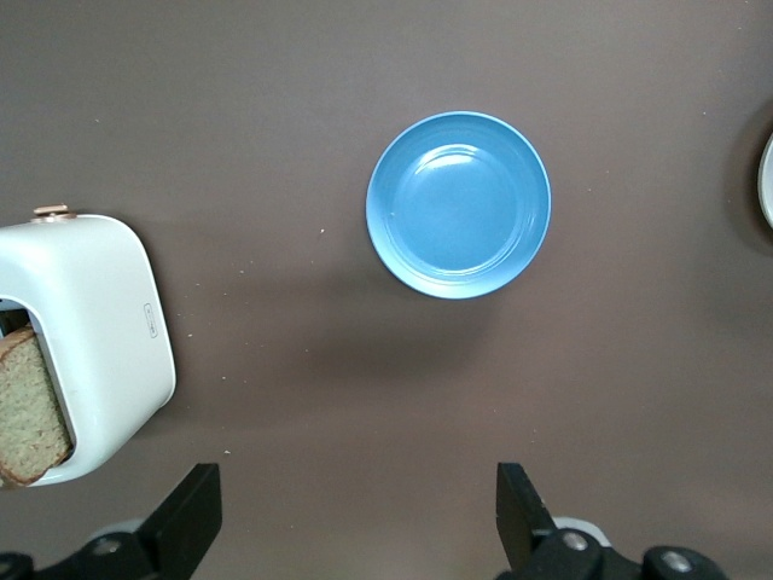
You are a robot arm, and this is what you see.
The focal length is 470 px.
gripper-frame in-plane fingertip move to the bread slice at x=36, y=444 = left by 27.1 cm and down by 7.4 cm
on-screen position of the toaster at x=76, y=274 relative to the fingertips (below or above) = above
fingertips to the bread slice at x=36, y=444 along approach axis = 19.8 cm
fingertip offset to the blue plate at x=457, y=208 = right by 8.3 cm, up by 12.6 cm and forward by 36.7 cm
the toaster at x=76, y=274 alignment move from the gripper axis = left by 25.6 cm and up by 5.9 cm
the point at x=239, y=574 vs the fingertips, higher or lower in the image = lower
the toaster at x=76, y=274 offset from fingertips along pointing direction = 23.4 cm
